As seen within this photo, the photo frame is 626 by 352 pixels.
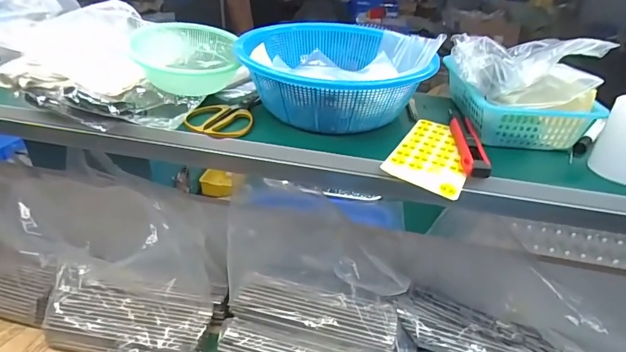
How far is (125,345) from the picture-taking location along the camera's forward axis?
0.702 metres

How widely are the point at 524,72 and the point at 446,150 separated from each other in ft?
0.427

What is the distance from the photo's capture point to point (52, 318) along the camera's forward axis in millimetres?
735

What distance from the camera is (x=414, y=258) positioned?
724 mm

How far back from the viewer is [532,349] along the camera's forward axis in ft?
2.298

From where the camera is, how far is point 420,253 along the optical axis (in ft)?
2.366

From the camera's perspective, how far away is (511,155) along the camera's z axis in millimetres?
554

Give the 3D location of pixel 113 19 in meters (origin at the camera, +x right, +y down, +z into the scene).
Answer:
(-0.325, -0.254, 0.665)

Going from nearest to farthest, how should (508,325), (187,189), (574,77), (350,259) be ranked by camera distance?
(574,77) → (350,259) → (508,325) → (187,189)

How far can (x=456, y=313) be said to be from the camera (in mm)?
714

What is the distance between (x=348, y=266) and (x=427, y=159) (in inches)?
9.13

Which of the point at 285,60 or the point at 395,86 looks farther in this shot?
the point at 285,60

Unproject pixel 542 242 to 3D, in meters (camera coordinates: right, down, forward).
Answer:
(0.474, 0.138, 0.845)

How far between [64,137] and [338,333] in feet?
1.944

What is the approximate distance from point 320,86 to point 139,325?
538mm

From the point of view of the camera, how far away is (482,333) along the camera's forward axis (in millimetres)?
696

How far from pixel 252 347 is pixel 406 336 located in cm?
26.4

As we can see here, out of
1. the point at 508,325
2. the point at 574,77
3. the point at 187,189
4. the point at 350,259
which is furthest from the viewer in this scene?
the point at 187,189

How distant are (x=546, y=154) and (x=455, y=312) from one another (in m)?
0.324

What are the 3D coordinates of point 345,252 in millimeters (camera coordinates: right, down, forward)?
(54, 126, 672)

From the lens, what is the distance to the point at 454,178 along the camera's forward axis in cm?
47.5

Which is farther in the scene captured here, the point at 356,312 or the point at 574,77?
the point at 356,312

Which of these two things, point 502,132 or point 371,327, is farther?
point 371,327
